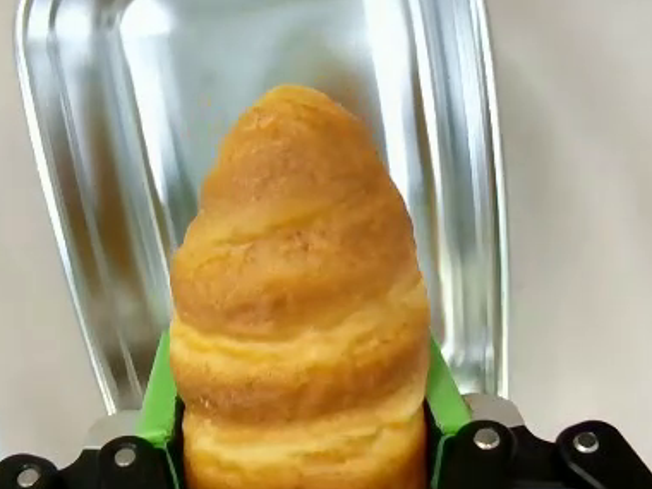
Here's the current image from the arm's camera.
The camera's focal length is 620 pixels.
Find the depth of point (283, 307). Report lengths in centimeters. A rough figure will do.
About 10 cm.
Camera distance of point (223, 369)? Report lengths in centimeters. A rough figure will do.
The depth is 11 cm.
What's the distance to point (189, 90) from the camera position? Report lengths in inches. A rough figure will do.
8 in.
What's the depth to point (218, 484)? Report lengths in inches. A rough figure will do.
4 in.
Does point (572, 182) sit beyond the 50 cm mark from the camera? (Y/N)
N
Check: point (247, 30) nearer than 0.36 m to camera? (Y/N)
Y
